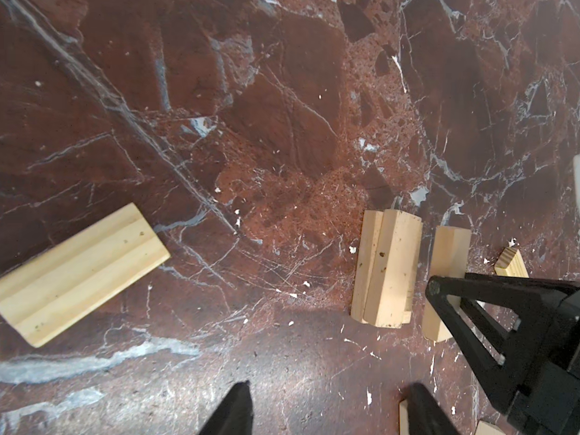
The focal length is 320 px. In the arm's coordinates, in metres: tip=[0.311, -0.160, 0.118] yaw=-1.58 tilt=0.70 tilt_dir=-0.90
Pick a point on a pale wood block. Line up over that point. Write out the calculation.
Pale wood block: at (371, 227)
Spot straight below the gripper: (228, 309)
Error right in the picture ≈ 0.098 m
Error up in the picture ≈ 0.042 m
Picture right, in the arm's axes = (cos(yaw), sin(yaw)) = (cos(-1.58), sin(-1.58)) = (-0.009, -1.000)
Picture up, in the arm's axes = (-sin(yaw), cos(yaw)) = (1.000, -0.009)
Move = error right · picture right + error up · picture up = 0.098 · (-0.009, -1.000) + 0.042 · (1.000, -0.009) = (0.041, -0.098) m
New position = tip + move = (0.311, -0.160) + (0.041, -0.098) = (0.352, -0.258) m
Length of the move = √(0.041² + (-0.098)²) = 0.106 m
Lined up before moving (within 0.02 m)? 0.106 ≥ 0.02, so no
